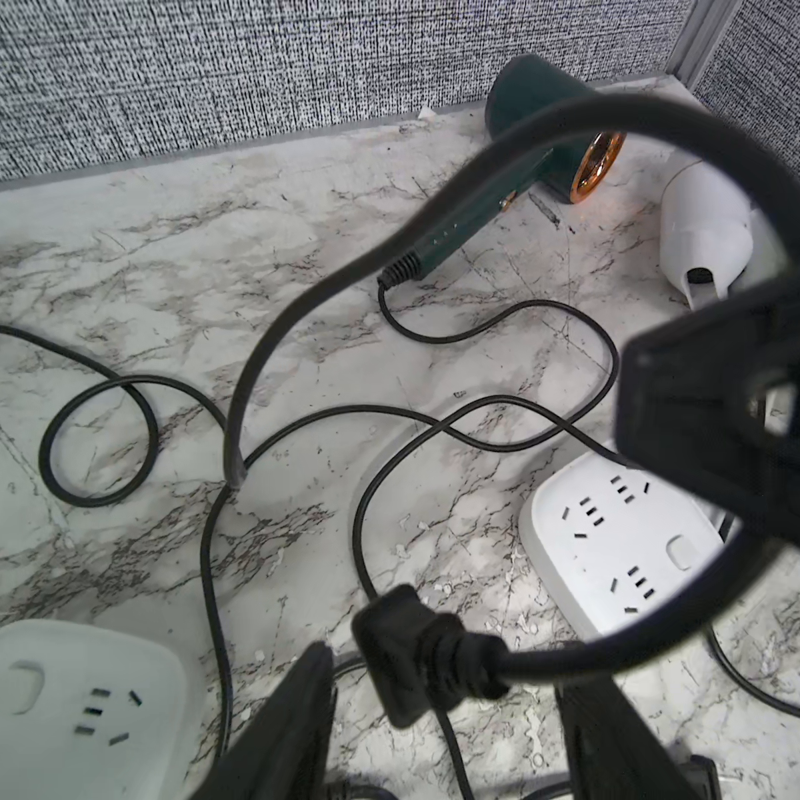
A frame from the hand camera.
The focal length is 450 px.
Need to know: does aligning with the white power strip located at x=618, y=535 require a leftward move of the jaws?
No
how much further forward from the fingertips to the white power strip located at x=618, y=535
0.126 m more.
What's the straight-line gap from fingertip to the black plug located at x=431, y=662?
0.013 m from the fingertips.
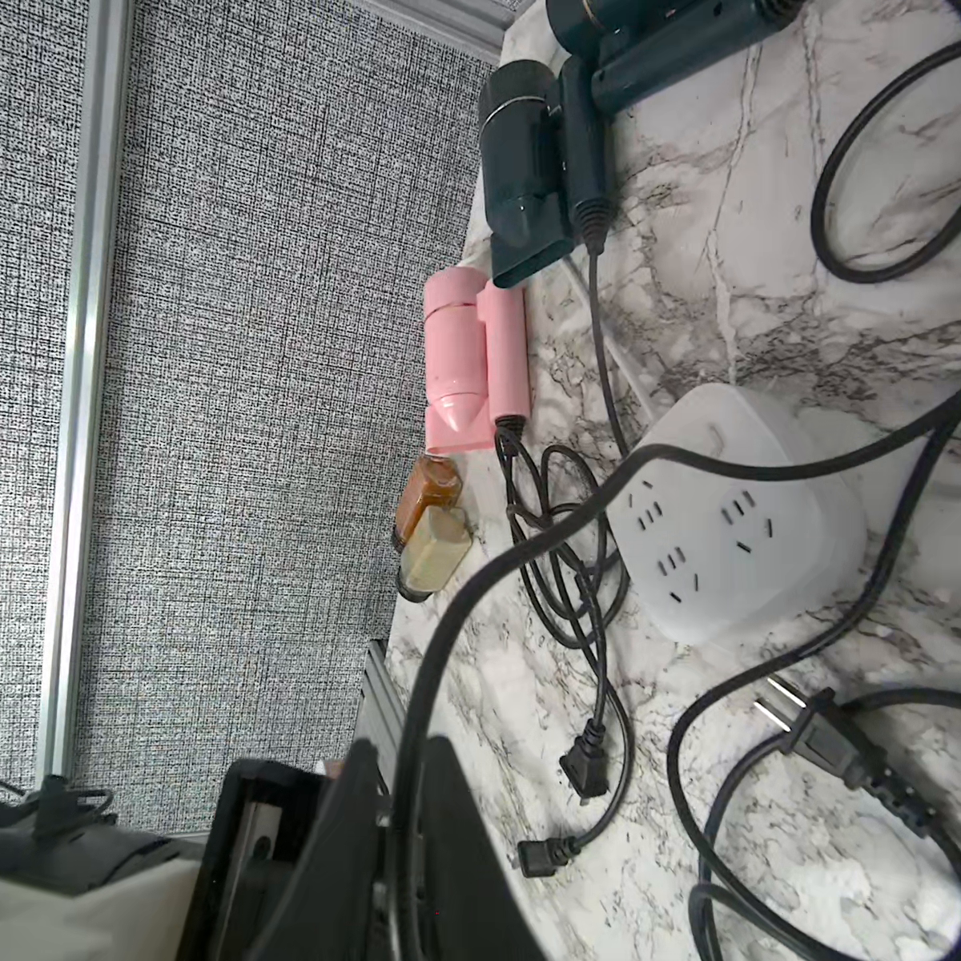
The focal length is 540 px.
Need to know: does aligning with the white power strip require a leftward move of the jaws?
No
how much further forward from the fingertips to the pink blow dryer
0.416 m more.
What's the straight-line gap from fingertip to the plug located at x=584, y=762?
0.281 m from the fingertips.
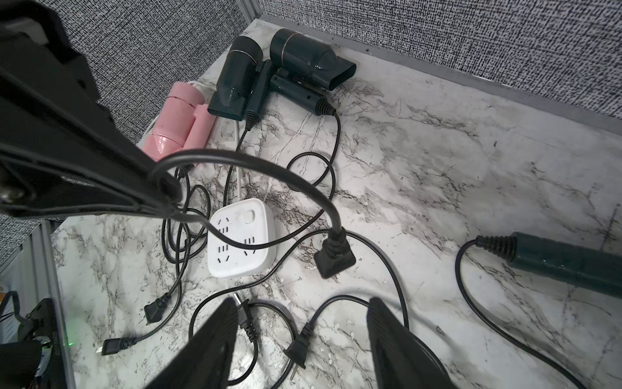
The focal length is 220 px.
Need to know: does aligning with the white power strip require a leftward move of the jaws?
Yes
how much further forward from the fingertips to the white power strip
0.202 m more.
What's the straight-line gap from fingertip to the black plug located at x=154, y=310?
0.342 m from the fingertips.
